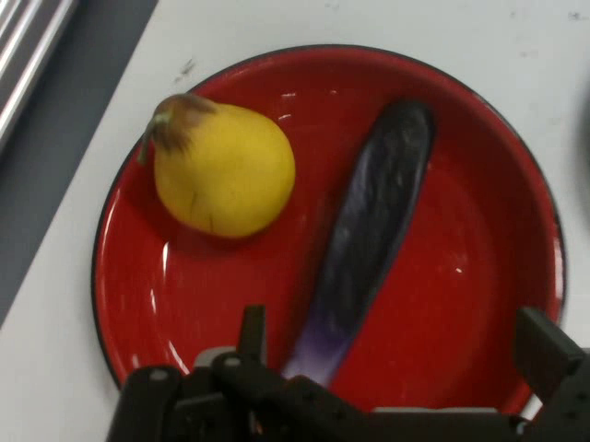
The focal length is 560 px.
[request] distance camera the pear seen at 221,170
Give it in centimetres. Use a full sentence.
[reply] The range from the camera to the pear seen at 221,170 is 28.2 cm.
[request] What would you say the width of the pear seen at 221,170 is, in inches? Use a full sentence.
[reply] From the image, the width of the pear seen at 221,170 is estimated at 3.3 in.
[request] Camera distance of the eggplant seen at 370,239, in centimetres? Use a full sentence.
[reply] The z-distance from the camera to the eggplant seen at 370,239 is 29.9 cm.
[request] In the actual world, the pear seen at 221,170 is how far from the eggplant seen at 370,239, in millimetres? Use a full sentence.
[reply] The distance from the pear seen at 221,170 to the eggplant seen at 370,239 is 87 mm.
